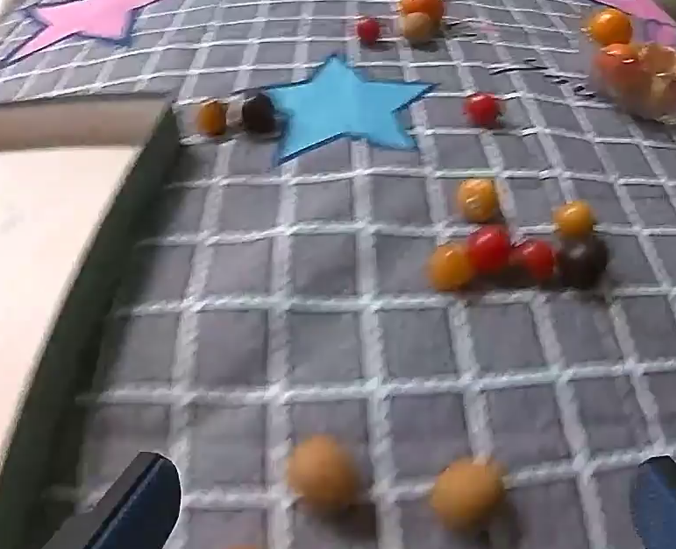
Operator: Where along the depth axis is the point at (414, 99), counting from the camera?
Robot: It's 34.6 cm away.
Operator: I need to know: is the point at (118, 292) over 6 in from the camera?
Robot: Yes.
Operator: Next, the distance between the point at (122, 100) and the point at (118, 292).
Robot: Roughly 13.0 cm in a straight line.
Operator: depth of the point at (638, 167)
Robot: About 30.7 cm.
